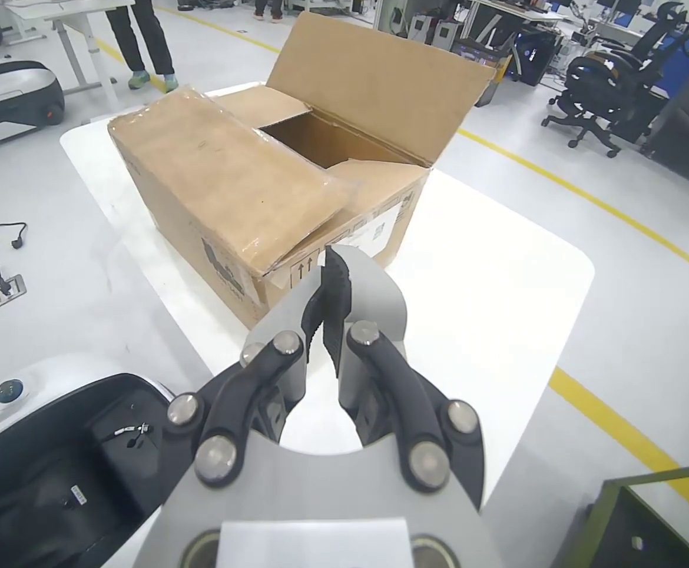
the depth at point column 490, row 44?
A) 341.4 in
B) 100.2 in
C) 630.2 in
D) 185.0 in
B)
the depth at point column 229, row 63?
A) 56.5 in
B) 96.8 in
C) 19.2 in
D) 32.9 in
B)
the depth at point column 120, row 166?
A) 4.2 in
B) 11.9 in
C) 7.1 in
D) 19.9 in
D)
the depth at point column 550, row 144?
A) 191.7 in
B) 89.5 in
B)
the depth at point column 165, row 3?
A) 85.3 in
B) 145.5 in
B)
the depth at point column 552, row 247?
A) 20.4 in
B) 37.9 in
A)
